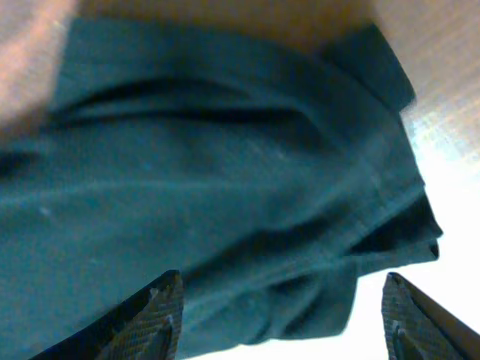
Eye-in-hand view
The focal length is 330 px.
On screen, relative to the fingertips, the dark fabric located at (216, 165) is higher.
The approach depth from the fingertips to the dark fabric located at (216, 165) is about 4.3cm.
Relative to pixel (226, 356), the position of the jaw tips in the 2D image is higher.
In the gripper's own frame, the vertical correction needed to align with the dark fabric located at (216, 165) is 2.4cm up.
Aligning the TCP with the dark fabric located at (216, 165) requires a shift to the left.
